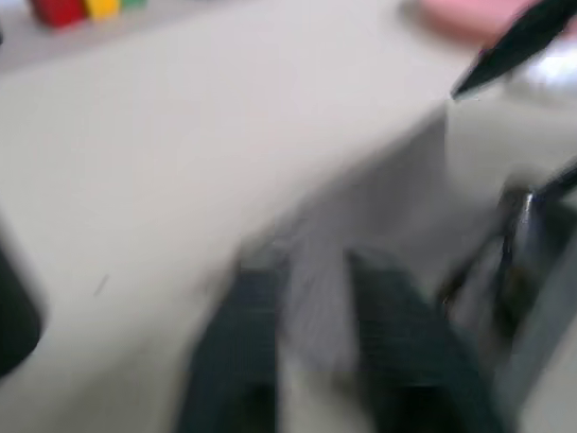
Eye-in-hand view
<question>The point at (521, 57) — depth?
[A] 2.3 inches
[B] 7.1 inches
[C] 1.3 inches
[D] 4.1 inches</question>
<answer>[B]</answer>
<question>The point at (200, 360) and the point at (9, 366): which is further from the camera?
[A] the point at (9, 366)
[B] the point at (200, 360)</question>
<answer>[A]</answer>
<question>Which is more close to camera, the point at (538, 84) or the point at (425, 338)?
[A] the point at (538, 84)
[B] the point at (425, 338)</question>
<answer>[B]</answer>
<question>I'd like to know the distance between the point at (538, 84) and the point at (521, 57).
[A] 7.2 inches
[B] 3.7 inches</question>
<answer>[A]</answer>
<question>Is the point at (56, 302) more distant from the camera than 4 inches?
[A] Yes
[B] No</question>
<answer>[A]</answer>
